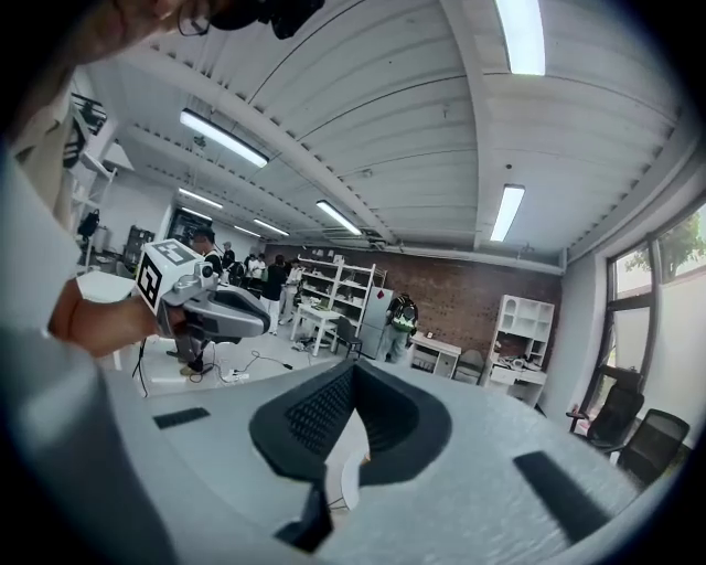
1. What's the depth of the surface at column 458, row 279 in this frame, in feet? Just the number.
10.8
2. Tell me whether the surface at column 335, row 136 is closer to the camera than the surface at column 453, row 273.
Yes.
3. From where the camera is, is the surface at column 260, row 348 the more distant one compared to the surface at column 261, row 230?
No.
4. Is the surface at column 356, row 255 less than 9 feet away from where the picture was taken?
No.
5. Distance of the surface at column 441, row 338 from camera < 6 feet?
No.
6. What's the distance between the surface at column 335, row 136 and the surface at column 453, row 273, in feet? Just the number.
11.1
